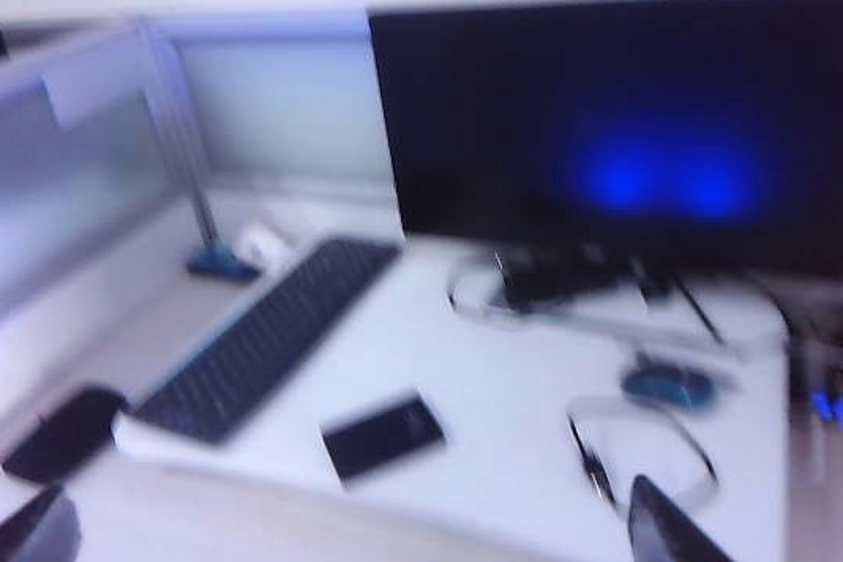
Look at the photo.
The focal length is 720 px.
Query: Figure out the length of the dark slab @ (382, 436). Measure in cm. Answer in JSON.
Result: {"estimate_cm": 11.9}
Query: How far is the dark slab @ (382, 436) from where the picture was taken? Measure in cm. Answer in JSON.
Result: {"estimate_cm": 77.5}
